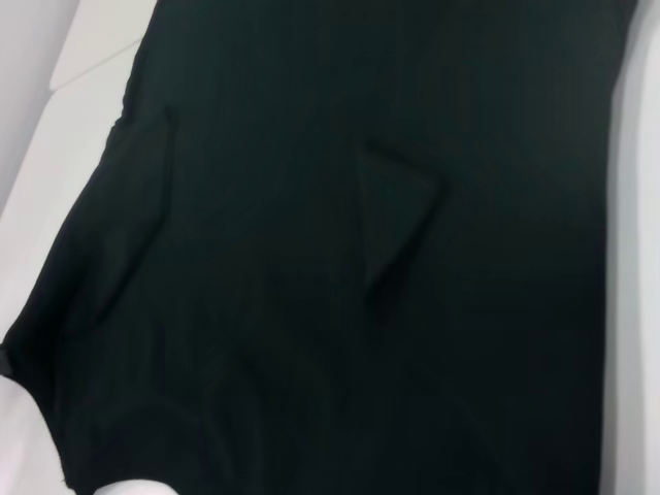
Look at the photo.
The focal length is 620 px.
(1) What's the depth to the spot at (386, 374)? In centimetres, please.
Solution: It's roughly 28.4 cm from the lens.
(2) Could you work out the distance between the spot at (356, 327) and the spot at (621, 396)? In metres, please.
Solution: ~0.121 m
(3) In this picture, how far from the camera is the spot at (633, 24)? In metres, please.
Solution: That's 0.264 m.
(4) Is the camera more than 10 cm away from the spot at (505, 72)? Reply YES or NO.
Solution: YES.
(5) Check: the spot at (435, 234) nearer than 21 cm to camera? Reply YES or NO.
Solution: NO.
